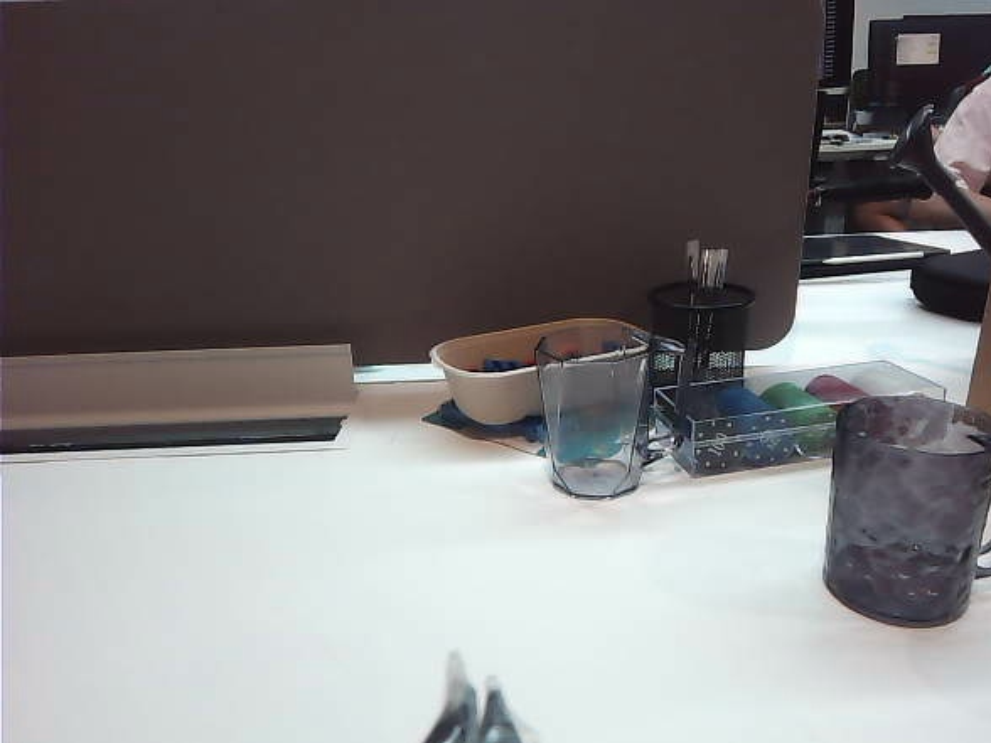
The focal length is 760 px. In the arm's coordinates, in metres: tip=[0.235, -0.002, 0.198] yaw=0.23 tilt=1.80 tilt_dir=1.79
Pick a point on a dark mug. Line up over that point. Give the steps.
Dark mug: pixel (909, 507)
Where the gripper would land: below the image
Error right in the image ≈ 0.172 m
Error up in the image ≈ 0.258 m
Image right, in the arm's axes = (cos(yaw), sin(yaw)) = (cos(0.23), sin(0.23)) = (0.974, 0.228)
Image up, in the arm's axes = (-sin(yaw), cos(yaw)) = (-0.228, 0.974)
Move = error right × image right + error up × image up = 0.172 × (0.974, 0.228) + 0.258 × (-0.228, 0.974) = (0.109, 0.291) m
Goal = tip + move = (0.235, -0.002) + (0.109, 0.291) = (0.344, 0.289) m
Length of the move = √(0.109² + 0.291²) = 0.311 m
Lined up to begin with (within 0.02 m)? 0.311 ≥ 0.02, so no
